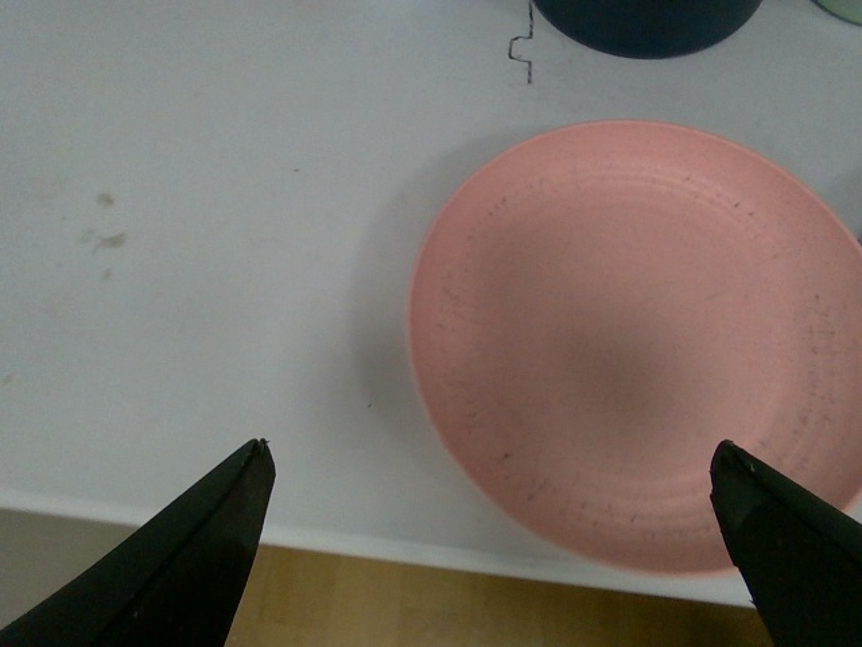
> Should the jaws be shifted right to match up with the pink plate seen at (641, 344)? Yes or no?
Yes
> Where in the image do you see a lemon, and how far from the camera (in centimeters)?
Not in this picture
